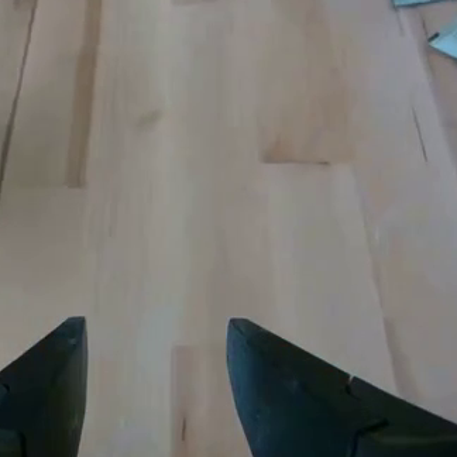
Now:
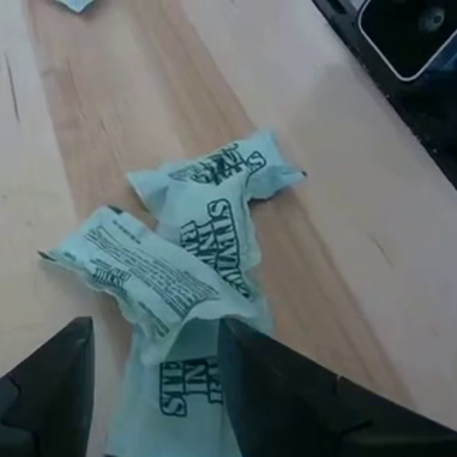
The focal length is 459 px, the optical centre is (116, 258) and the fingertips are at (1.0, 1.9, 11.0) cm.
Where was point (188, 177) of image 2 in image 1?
out of view
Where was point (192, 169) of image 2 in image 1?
out of view
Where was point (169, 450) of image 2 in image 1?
out of view
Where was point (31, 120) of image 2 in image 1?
[437, 165]
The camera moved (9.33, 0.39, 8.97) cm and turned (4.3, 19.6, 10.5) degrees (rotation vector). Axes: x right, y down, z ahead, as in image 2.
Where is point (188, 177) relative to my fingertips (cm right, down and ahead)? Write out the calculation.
In image 1: out of view, so can't triangulate
Depth ~ 14.9 cm
Right of the camera = (x - centre x) * depth / focal length = (188 - 116) * 14.9 / 459 = 2.3 cm
Down from the camera = (y - centre y) * depth / focal length = (177 - 258) * 14.9 / 459 = -2.6 cm
From the fingertips = (right, down, depth) - fingertips = (2.3, -2.6, 14.9) - (1.0, 1.9, 11.0) = (1.3, -4.5, 3.9) cm
Between the fingers? no
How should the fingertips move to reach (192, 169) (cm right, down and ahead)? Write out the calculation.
In image 1: out of view, so can't triangulate
Depth ~ 15.2 cm
Right of the camera = (x - centre x) * depth / focal length = (192 - 116) * 15.2 / 459 = 2.5 cm
Down from the camera = (y - centre y) * depth / focal length = (169 - 258) * 15.2 / 459 = -2.9 cm
From the fingertips = (right, down, depth) - fingertips = (2.5, -2.9, 15.2) - (1.0, 1.9, 11.0) = (1.5, -4.8, 4.2) cm
Between the fingers? no
